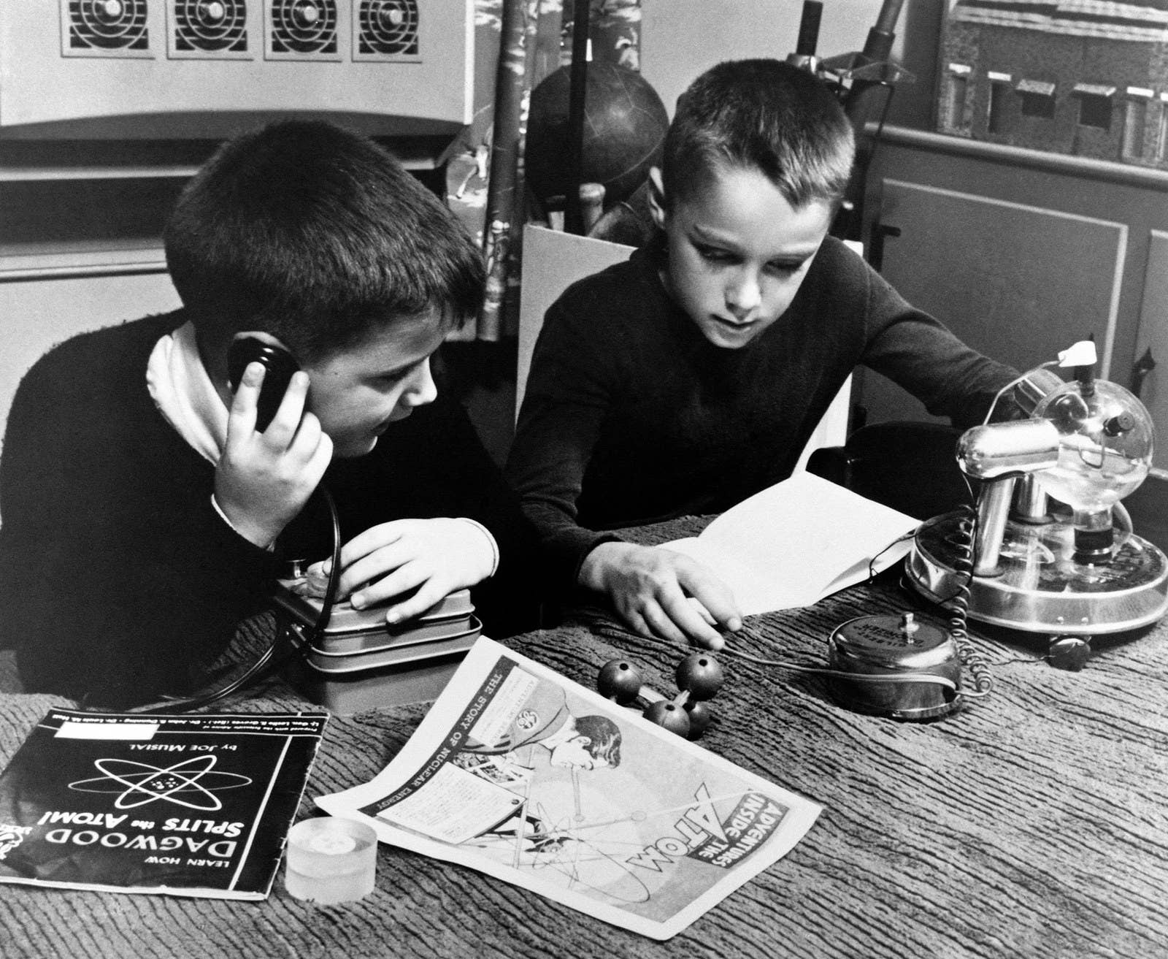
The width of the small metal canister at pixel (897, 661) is 0.3 feet.
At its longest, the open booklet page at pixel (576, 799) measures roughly 0.9 feet.
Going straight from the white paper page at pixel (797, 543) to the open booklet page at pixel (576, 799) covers 1.4 feet.
